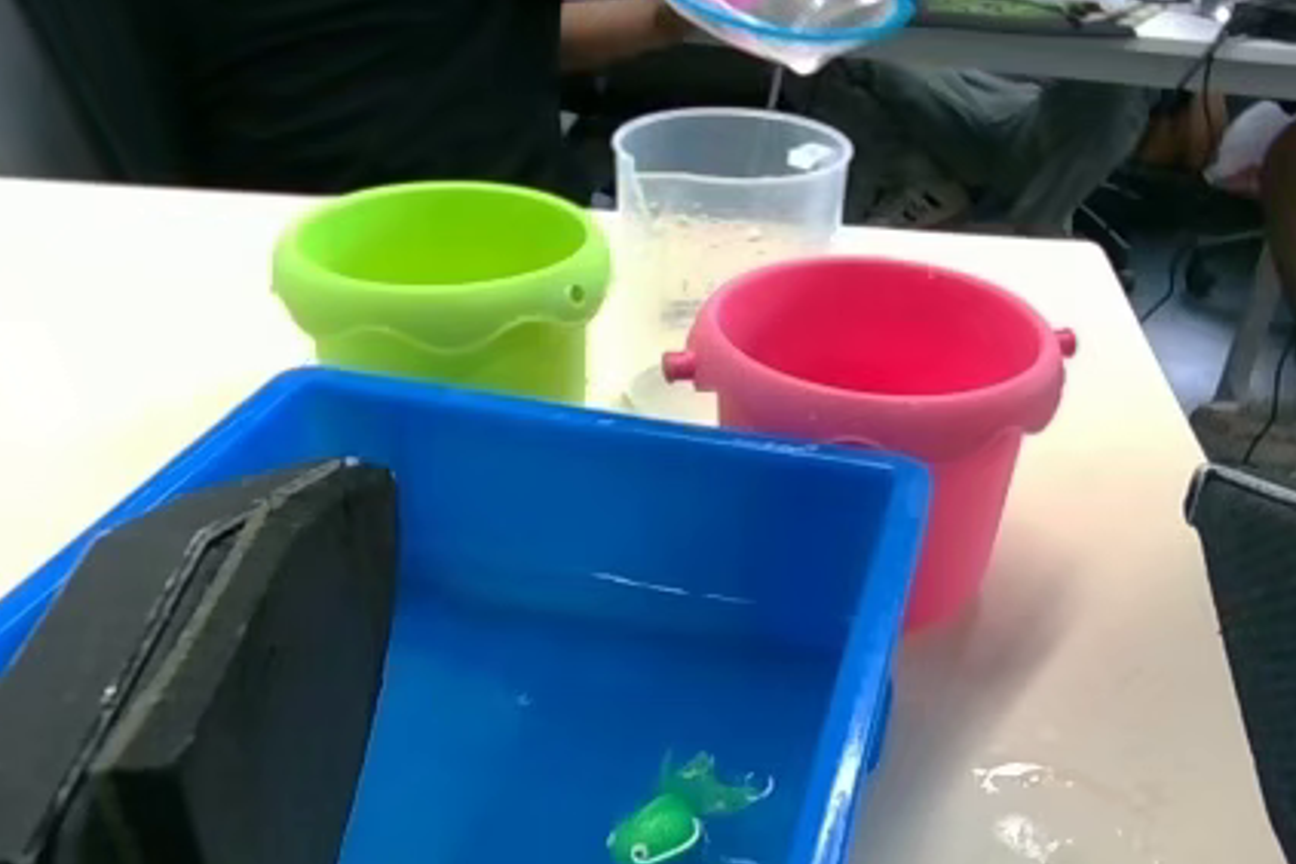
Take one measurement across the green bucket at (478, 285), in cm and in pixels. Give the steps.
True span ≈ 10.7 cm
Edge pixels: (278, 251), (598, 306)
Span in pixels = √((598 − 278)² + (306 − 251)²) = 325 px
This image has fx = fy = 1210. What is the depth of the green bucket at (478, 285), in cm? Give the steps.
Distance = focal length × true span ÷ span in pixels = 1210 × 10.7 ÷ 325 = 39.8 cm
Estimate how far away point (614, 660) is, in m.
0.35
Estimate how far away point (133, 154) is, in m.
0.86
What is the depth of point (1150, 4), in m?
1.15
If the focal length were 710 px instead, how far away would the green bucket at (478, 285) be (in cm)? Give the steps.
Distance = focal length × true span ÷ span in pixels = 710 × 10.7 ÷ 325 = 23.4 cm
